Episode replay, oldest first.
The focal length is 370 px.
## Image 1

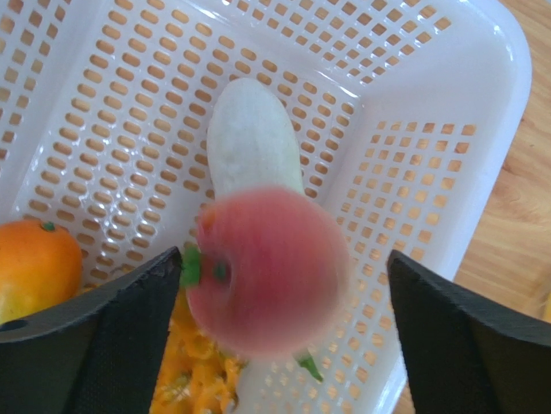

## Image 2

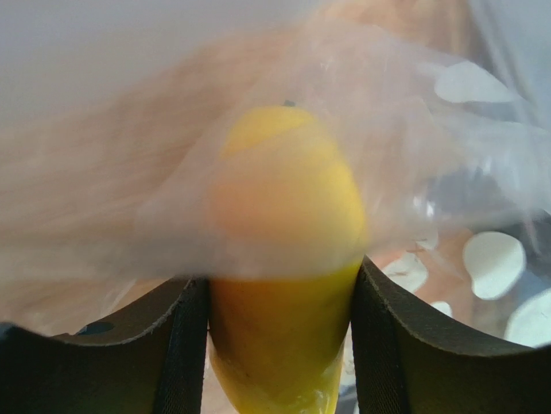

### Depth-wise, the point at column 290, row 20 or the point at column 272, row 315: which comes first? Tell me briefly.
the point at column 272, row 315

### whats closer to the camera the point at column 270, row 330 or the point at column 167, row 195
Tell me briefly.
Pretty sure it's the point at column 270, row 330.

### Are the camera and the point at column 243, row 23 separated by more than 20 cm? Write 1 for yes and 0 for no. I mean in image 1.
1

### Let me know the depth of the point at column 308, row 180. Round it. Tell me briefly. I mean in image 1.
Depth: 27 cm.

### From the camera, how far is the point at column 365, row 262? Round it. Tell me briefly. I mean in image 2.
It's 13 cm away.

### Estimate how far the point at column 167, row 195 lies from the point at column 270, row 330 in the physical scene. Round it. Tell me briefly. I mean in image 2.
About 8 cm.

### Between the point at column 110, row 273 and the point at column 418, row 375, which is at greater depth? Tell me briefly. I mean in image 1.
I think the point at column 110, row 273.

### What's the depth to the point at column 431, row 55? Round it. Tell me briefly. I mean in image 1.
It's 21 cm away.

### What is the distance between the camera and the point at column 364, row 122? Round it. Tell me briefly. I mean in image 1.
It's roughly 27 cm from the lens.

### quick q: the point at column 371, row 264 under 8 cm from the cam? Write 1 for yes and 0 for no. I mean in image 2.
0

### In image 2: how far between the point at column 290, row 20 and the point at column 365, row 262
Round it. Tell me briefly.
Somewhere around 14 cm.

